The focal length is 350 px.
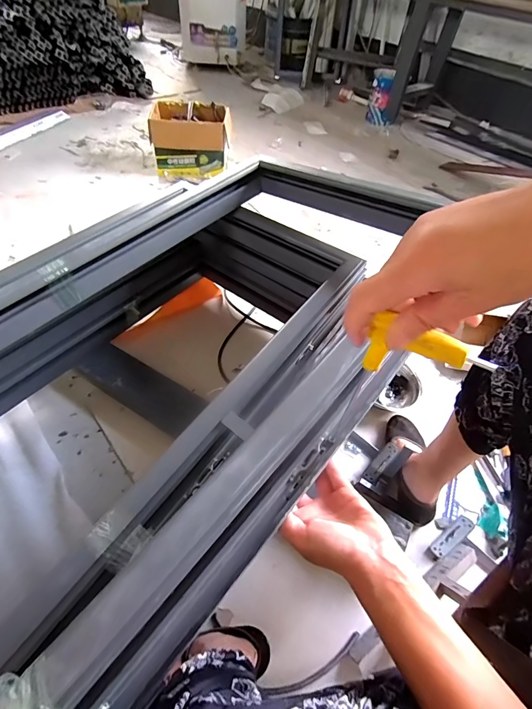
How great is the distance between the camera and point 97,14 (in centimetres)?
188.2

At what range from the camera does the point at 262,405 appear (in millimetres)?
574

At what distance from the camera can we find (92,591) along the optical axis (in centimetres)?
35.7

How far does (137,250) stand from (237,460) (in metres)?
0.514

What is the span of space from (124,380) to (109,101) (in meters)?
2.266

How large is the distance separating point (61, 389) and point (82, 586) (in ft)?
2.125

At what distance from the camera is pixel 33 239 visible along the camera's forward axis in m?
1.244

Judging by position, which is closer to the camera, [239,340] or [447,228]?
[447,228]

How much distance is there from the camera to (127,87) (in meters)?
2.223

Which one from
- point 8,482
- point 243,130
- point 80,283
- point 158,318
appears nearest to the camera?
point 80,283

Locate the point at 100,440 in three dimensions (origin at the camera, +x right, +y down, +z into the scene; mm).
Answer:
(-384, 201, 809)

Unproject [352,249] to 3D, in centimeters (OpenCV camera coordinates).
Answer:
(37.0, -44.9, 149.0)

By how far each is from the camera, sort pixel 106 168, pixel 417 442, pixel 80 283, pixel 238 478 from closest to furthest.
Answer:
pixel 238 478, pixel 80 283, pixel 417 442, pixel 106 168

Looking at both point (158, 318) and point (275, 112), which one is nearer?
point (158, 318)

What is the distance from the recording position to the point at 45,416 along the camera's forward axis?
831 millimetres

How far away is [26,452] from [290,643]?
66.0cm

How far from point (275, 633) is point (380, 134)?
263.8 cm

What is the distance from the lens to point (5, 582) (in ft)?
1.934

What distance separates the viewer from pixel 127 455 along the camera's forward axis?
31.37 inches

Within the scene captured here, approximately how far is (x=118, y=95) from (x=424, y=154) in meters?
1.960

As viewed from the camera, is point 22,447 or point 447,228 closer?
point 447,228

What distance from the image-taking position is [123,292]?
90.4cm

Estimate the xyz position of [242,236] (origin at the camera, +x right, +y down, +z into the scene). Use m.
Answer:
(-0.060, -0.291, 0.858)
